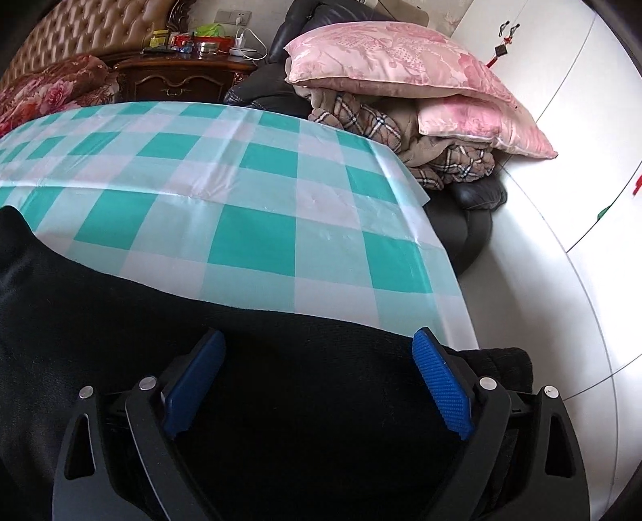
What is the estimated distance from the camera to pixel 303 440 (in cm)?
8.7

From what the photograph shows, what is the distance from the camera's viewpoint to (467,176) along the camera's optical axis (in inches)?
24.11

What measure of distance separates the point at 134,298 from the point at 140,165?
0.511 ft

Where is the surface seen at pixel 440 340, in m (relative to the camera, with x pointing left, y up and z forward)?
(-0.092, -0.061, 0.168)

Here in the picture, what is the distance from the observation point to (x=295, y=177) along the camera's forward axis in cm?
23.5

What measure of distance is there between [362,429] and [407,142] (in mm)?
625

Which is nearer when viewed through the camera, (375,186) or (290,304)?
(290,304)

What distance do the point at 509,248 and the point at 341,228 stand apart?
0.79m

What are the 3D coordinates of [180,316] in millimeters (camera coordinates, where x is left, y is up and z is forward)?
(71, -28, 109)

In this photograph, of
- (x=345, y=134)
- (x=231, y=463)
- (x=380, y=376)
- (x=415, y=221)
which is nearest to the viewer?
(x=231, y=463)

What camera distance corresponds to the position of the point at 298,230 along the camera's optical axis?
191 mm

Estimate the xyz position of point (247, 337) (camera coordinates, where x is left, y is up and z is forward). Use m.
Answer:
(0.036, -0.038, 0.114)

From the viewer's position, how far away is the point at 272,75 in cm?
53.0

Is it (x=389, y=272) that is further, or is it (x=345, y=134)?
(x=345, y=134)

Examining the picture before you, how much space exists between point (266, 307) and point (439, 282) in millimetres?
155

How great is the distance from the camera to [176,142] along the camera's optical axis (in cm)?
21.7

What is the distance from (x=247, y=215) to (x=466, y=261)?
31.69 inches

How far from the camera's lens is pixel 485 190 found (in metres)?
0.63

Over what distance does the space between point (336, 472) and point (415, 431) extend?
4.5 cm

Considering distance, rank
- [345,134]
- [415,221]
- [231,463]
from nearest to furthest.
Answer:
1. [231,463]
2. [415,221]
3. [345,134]

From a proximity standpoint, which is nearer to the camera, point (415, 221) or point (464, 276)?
point (415, 221)

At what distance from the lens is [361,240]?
0.681ft

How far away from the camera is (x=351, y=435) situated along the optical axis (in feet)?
0.30
